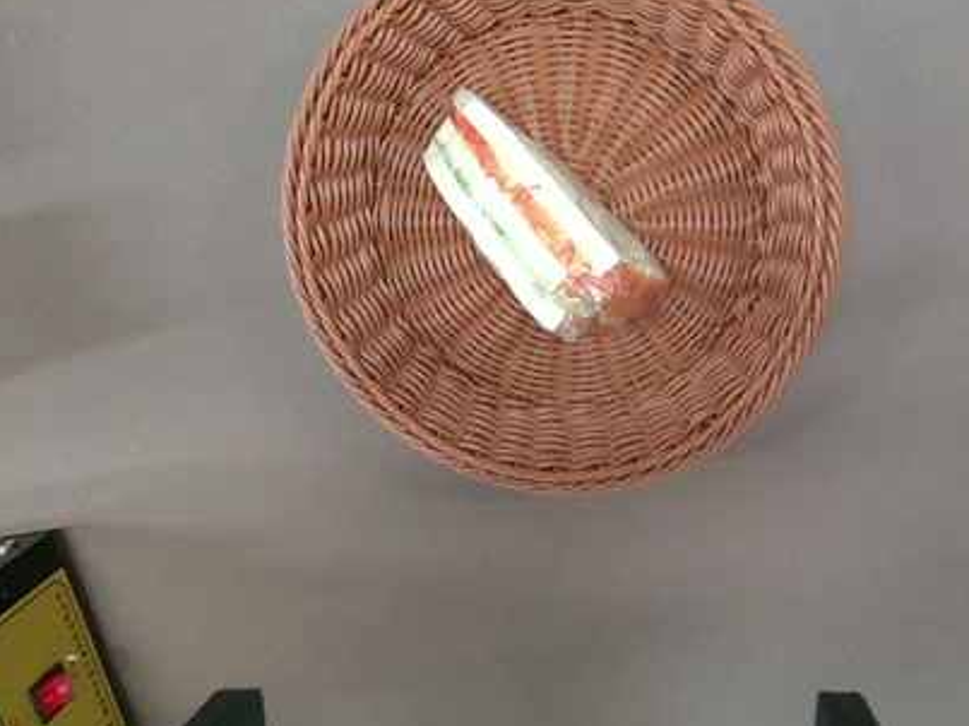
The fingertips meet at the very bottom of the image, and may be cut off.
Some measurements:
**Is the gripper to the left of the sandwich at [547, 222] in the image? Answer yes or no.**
no

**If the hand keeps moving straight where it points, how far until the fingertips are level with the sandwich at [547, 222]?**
The sandwich at [547, 222] is 29 centimetres ahead.

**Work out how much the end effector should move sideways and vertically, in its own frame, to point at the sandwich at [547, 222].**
Move 2 centimetres left and 9 centimetres up.

